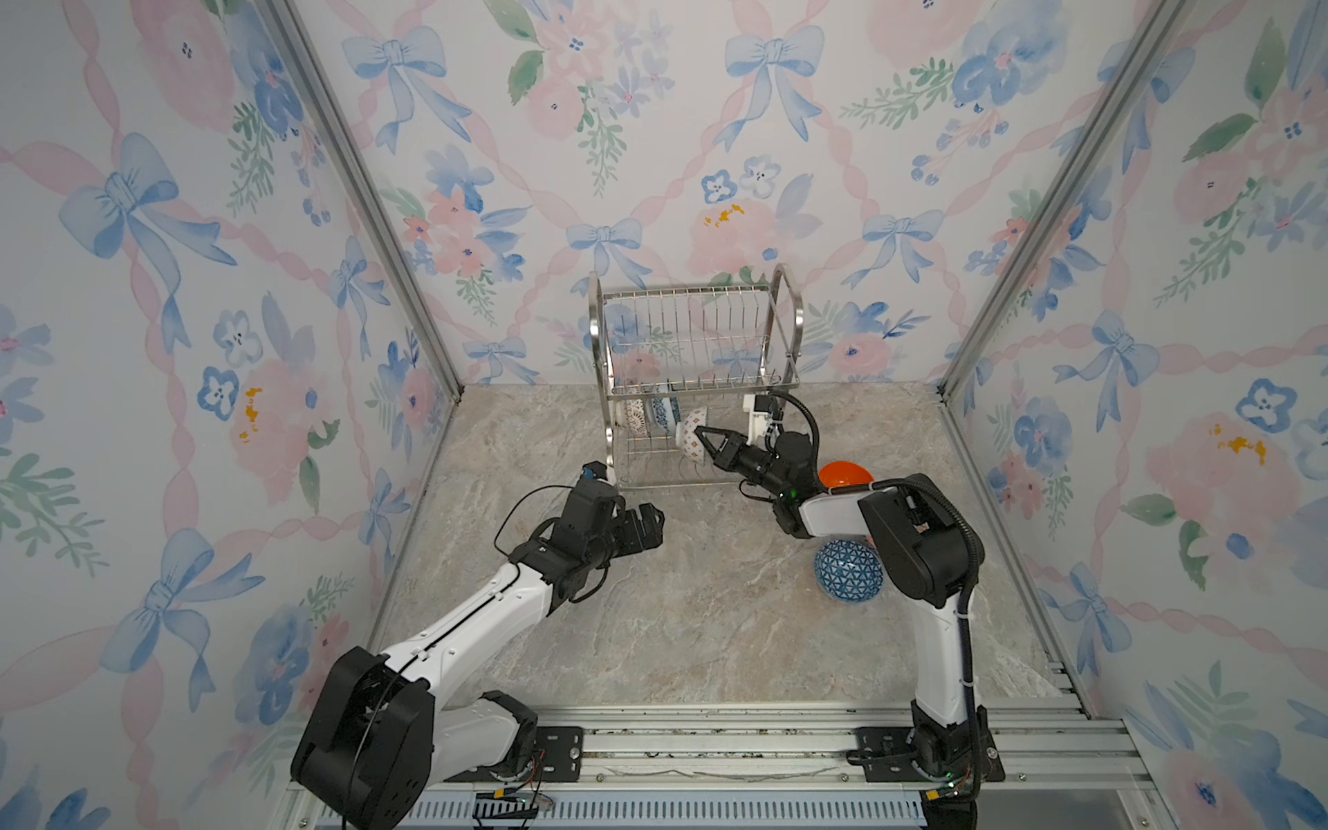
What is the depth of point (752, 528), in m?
0.995
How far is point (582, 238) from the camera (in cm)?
97.5
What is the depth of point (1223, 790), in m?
0.646
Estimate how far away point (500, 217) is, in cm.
94.3
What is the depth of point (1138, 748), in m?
0.758
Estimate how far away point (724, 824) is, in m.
0.708
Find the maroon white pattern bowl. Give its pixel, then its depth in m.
(634, 410), 1.003 m
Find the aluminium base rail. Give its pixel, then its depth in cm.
(638, 768), 75.3 cm
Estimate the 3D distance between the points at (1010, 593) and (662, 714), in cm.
64.5
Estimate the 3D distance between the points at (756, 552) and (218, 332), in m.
0.842
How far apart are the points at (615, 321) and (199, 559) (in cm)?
78.6
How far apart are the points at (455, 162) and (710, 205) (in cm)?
43.9
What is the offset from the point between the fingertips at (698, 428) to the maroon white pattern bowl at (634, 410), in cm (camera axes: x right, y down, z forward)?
-12.1, -3.6, 5.8
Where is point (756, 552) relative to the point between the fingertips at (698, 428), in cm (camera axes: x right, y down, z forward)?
10.9, 23.1, 1.9
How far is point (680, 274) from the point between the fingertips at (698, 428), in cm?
32.4
